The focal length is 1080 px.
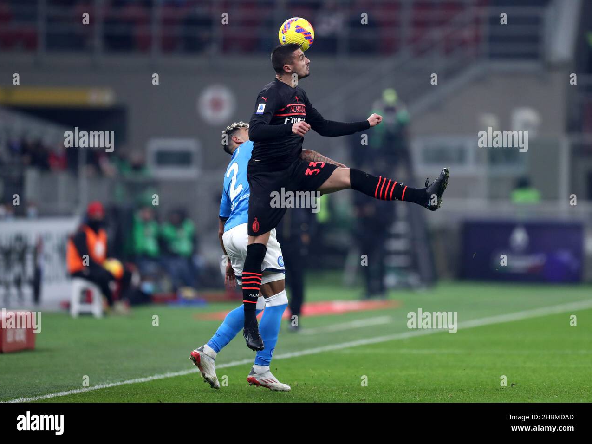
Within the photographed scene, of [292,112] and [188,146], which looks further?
[188,146]

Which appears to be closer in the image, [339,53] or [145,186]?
[145,186]

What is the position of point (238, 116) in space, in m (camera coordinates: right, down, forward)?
(-1.57, -2.88, 29.69)

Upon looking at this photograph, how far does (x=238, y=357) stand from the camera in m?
10.5

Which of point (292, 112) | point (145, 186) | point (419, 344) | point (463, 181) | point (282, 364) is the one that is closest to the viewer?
point (292, 112)

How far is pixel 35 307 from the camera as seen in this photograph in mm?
16826

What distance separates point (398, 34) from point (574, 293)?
37.9 feet

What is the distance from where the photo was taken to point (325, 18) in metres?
28.3

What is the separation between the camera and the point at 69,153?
20.3 meters

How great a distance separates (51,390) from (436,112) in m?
20.2

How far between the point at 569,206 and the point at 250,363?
1520cm

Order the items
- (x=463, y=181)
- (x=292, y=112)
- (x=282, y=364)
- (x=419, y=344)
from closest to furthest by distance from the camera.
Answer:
(x=292, y=112) → (x=282, y=364) → (x=419, y=344) → (x=463, y=181)

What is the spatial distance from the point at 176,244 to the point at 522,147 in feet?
27.4

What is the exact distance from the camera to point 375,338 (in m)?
12.3

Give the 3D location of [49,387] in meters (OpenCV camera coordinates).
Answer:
(-1.87, 1.25, 8.22)

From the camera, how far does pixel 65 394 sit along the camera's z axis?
774 centimetres

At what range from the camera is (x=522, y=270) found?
22.7m

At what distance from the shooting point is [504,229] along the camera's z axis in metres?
23.0

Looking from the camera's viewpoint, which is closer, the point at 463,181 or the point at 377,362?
the point at 377,362

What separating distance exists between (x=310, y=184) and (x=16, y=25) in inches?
933

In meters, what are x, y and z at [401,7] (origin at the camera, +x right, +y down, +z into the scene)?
(2.87, -5.82, 29.35)

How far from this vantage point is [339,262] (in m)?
23.8

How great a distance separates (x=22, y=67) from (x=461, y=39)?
11845 mm
